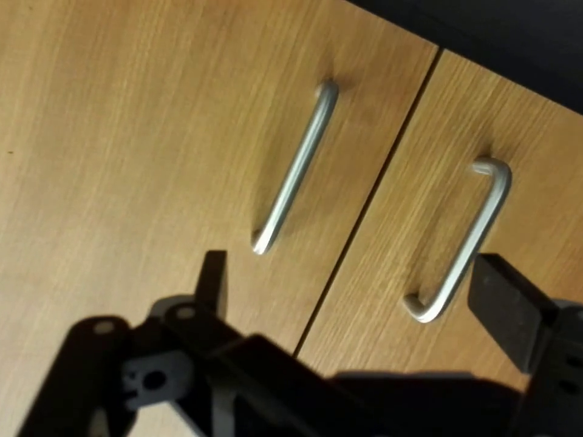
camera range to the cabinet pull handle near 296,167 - 232 millimeters
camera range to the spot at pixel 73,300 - 264 millimeters
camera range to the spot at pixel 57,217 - 254 millimeters
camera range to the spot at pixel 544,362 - 92 millimeters
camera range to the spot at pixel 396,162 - 269 millimeters
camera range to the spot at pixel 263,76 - 253 millimeters
